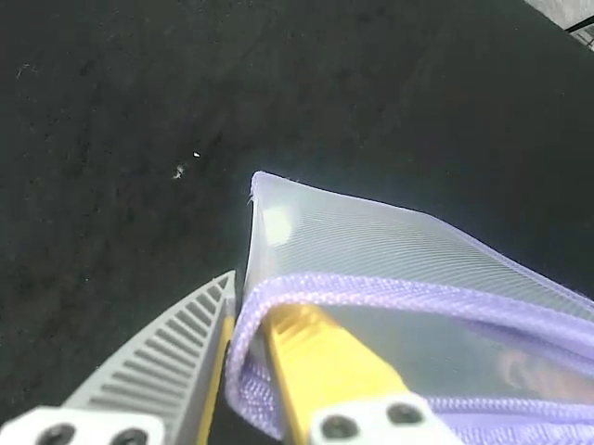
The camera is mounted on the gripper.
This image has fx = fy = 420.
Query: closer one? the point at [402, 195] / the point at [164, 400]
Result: The point at [164, 400]
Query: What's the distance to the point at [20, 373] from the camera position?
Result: 26.1cm
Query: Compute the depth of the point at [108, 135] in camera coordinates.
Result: 27.6cm
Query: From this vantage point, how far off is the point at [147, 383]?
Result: 8.6cm
